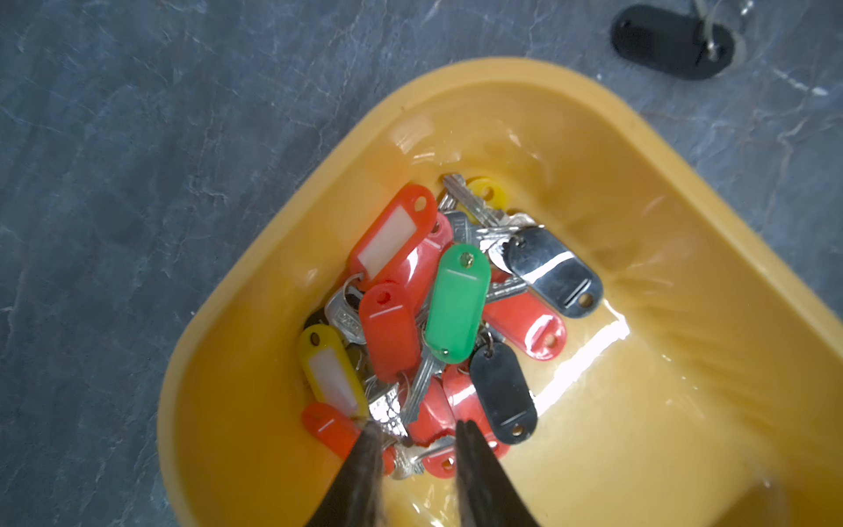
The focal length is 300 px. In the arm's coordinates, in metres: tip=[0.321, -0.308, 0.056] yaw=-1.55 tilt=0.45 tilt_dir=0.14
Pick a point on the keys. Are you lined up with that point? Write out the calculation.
Keys: at (452, 311)
Where the gripper would land: (423, 385)
Gap right in the picture ≈ 0.013 m
Gap up in the picture ≈ 0.032 m
Picture right, in the arm's axes = (cos(yaw), sin(yaw)) = (cos(-1.55), sin(-1.55)) = (0.021, -1.000)
Picture up, in the arm's axes = (-sin(yaw), cos(yaw)) = (1.000, 0.021)
Move = gap right * picture right + gap up * picture up = 0.013 * (0.021, -1.000) + 0.032 * (1.000, 0.021) = (0.032, -0.012) m
Goal = tip + move = (0.321, -0.308) + (0.032, -0.012) = (0.353, -0.320) m
Length of the move = sqrt(0.032^2 + (-0.012)^2) = 0.034 m
Lined up (within 0.02 m)? 0.034 >= 0.02, so no
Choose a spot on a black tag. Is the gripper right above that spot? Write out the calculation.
Black tag: at (670, 41)
Where the gripper would land: (423, 385)
Gap right in the picture ≈ 0.107 m
Gap up in the picture ≈ 0.141 m
Picture right, in the arm's axes = (cos(yaw), sin(yaw)) = (cos(-1.55), sin(-1.55)) = (0.021, -1.000)
Picture up, in the arm's axes = (-sin(yaw), cos(yaw)) = (1.000, 0.021)
Move = gap right * picture right + gap up * picture up = 0.107 * (0.021, -1.000) + 0.141 * (1.000, 0.021) = (0.143, -0.104) m
Goal = tip + move = (0.321, -0.308) + (0.143, -0.104) = (0.464, -0.412) m
Length of the move = sqrt(0.143^2 + (-0.104)^2) = 0.177 m
Lined up (within 0.02 m)? 0.177 >= 0.02, so no
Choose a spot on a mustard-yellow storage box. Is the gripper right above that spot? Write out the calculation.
Mustard-yellow storage box: at (501, 72)
Where the gripper would land: (423, 385)
Gap right in the picture ≈ 0.022 m
Gap up in the picture ≈ 0.096 m
Picture right, in the arm's axes = (cos(yaw), sin(yaw)) = (cos(-1.55), sin(-1.55)) = (0.021, -1.000)
Picture up, in the arm's axes = (-sin(yaw), cos(yaw)) = (1.000, 0.021)
Move = gap right * picture right + gap up * picture up = 0.022 * (0.021, -1.000) + 0.096 * (1.000, 0.021) = (0.096, -0.020) m
Goal = tip + move = (0.321, -0.308) + (0.096, -0.020) = (0.417, -0.328) m
Length of the move = sqrt(0.096^2 + (-0.020)^2) = 0.098 m
Lined up (within 0.02 m)? 0.098 >= 0.02, so no
